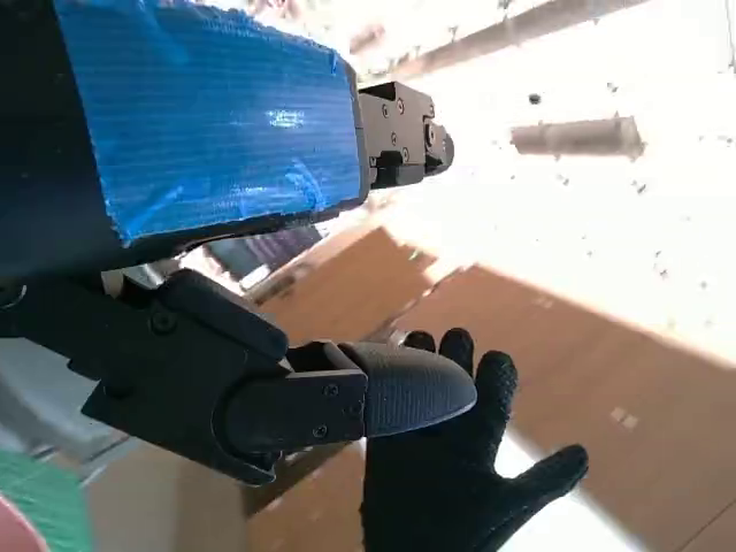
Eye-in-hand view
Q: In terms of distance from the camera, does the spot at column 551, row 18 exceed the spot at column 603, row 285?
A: No.
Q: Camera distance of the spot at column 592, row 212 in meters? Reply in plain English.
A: Roughly 3.20 m.
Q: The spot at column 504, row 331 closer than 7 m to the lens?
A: Yes.
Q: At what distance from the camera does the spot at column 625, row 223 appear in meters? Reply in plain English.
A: The spot at column 625, row 223 sits about 3.00 m away.
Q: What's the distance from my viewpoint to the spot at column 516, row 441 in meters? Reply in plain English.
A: I'd say 2.08 m.
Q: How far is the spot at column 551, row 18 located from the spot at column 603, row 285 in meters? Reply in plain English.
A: Around 1.77 m, point to point.
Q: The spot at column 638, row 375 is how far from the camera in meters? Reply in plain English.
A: I'd say 2.05 m.
